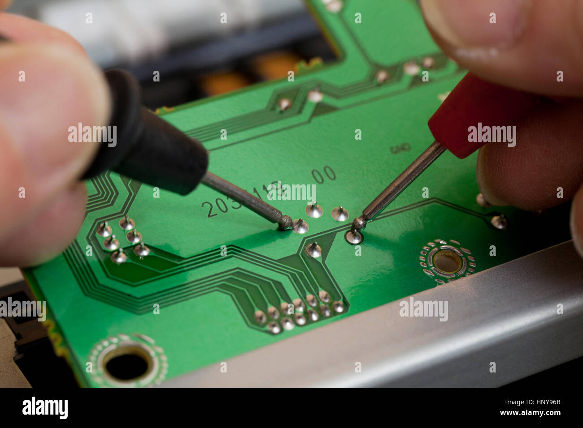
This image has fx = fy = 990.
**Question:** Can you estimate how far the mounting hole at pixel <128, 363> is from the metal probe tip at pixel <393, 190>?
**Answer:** 5.0 cm.

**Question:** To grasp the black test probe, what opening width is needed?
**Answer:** 0.9 cm.

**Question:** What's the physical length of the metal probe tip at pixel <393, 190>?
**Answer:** 2.2 cm.

